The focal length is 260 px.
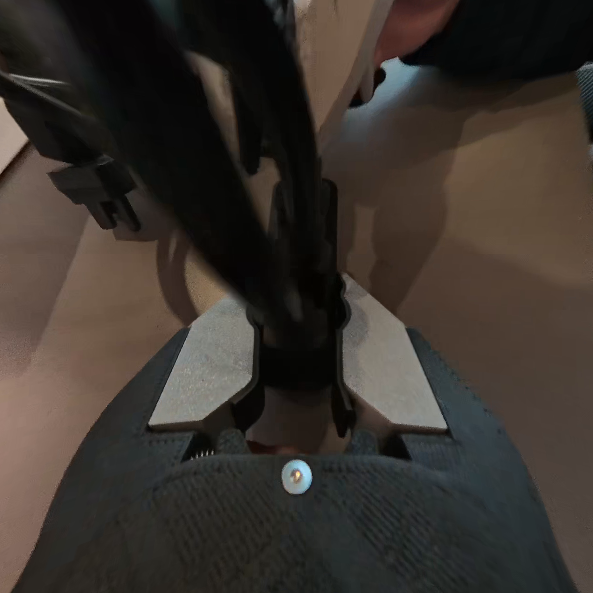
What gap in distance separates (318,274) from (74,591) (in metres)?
0.090

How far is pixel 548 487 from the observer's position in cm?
12.3

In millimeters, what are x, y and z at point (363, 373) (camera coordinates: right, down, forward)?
(20, 23, 76)

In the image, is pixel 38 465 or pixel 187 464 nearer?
pixel 187 464

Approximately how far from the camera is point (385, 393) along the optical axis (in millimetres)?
70

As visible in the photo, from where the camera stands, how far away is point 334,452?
0.133 metres

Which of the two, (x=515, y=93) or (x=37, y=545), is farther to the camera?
(x=515, y=93)

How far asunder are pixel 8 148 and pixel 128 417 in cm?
26.2

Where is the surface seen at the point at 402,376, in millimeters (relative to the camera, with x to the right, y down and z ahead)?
(31, 24, 75)

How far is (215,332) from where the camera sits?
0.091 m

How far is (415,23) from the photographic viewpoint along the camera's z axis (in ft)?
0.436

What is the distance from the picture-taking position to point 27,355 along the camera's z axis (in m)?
0.155

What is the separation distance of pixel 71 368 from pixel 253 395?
0.479 feet

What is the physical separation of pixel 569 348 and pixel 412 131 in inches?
6.68

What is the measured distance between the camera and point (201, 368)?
3.04 inches

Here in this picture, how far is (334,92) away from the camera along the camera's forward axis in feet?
0.196

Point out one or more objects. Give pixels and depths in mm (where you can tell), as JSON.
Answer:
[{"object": "black power cord", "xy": [299, 354]}, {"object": "tan tabletop", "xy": [456, 291], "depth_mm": 153}]
